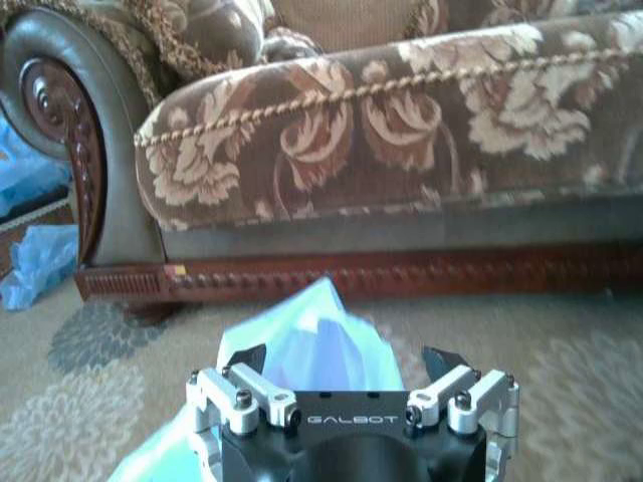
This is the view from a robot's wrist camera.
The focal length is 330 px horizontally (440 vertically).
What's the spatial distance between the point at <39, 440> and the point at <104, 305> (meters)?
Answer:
0.387 meters
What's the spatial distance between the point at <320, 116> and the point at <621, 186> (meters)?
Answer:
0.515 meters
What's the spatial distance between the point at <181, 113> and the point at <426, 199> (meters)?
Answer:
0.482 meters
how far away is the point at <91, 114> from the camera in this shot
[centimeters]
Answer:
69.6 centimeters
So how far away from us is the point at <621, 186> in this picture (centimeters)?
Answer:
54.2 centimeters
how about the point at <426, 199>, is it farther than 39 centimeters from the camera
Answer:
Yep
